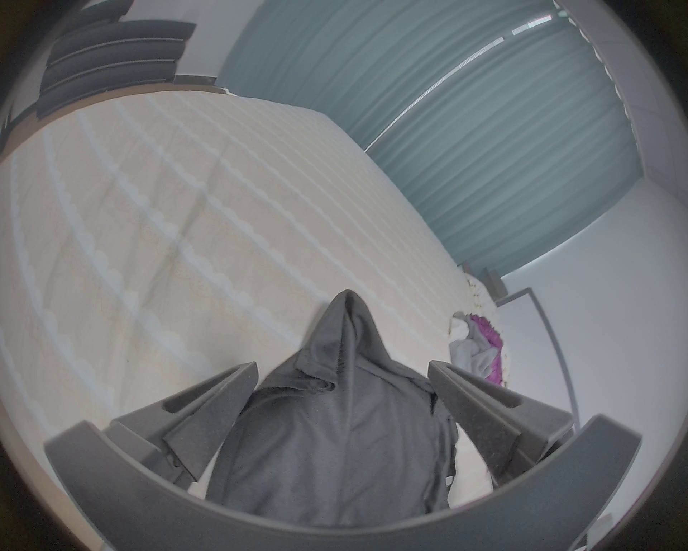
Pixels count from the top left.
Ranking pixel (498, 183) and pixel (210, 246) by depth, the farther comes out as pixel (498, 183).
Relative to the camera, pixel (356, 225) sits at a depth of 43 centimetres.
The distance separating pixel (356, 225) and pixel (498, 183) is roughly 144 centimetres.
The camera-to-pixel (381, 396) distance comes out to 24 centimetres.
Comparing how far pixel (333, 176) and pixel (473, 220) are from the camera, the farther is pixel (473, 220).
